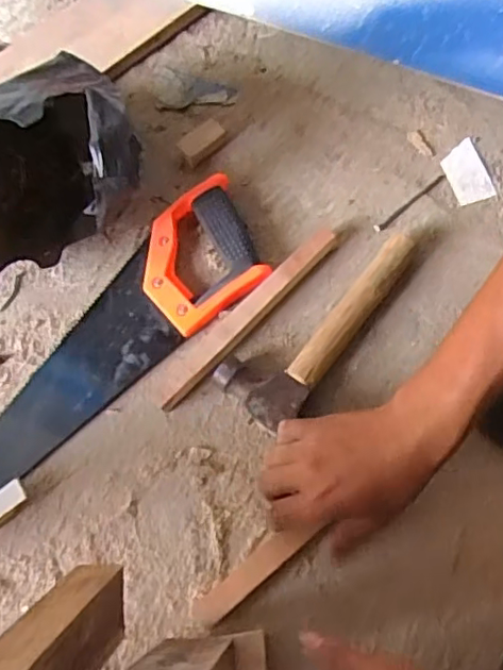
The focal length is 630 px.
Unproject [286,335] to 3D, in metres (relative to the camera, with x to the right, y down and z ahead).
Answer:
(0.035, -0.001, 0.573)

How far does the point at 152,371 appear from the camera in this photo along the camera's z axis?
1.891ft

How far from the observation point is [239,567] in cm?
50.8

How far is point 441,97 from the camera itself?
2.105 ft

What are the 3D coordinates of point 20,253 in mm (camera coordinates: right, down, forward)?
(-208, -77, 599)

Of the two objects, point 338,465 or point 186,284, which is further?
point 186,284

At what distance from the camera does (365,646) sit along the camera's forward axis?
1.587 feet

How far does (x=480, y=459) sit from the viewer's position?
1.698 feet

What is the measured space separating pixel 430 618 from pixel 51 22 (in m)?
0.73

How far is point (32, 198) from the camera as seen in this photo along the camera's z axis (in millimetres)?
654

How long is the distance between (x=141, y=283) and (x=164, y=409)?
124 millimetres

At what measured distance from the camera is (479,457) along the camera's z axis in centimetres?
51.9

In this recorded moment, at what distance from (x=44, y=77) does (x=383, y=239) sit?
33.0 centimetres

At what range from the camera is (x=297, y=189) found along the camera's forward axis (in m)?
0.63

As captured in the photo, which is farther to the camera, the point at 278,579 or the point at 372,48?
the point at 372,48

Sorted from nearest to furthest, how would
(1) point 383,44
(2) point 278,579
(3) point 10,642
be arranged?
(3) point 10,642 → (2) point 278,579 → (1) point 383,44

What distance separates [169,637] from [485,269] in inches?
16.14

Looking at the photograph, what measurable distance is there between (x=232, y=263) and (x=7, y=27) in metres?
0.42

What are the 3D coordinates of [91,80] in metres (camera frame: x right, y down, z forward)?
(-0.135, -0.223, 0.550)

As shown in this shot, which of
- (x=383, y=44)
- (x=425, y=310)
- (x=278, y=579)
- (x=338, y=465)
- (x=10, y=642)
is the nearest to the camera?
(x=10, y=642)

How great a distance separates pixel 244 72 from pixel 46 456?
1.471ft

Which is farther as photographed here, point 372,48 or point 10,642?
point 372,48

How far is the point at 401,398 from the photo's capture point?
0.45m
